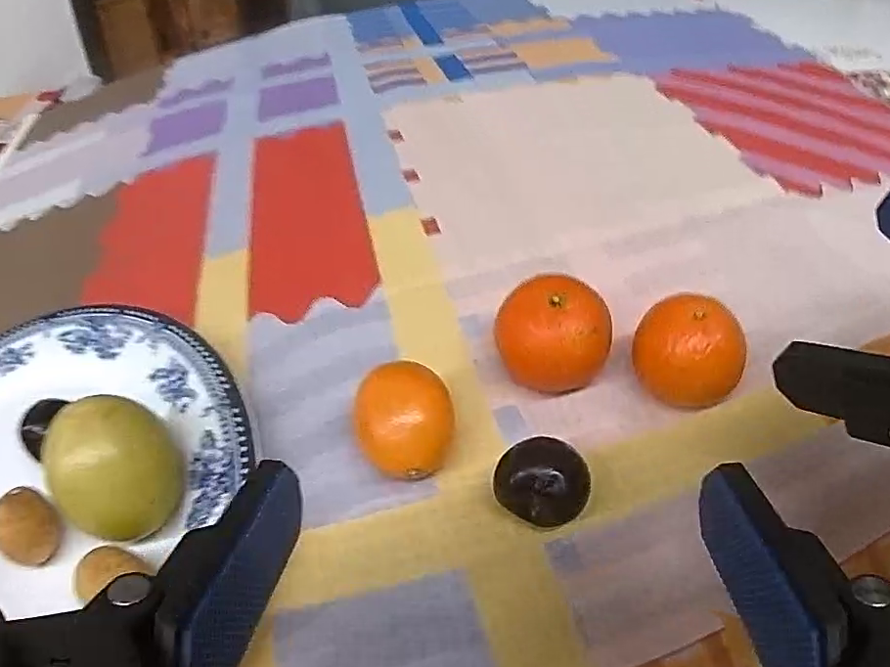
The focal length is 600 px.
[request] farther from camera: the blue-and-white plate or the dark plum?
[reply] blue-and-white plate
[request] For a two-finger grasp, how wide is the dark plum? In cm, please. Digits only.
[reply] 3
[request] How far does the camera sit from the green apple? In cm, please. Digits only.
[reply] 15
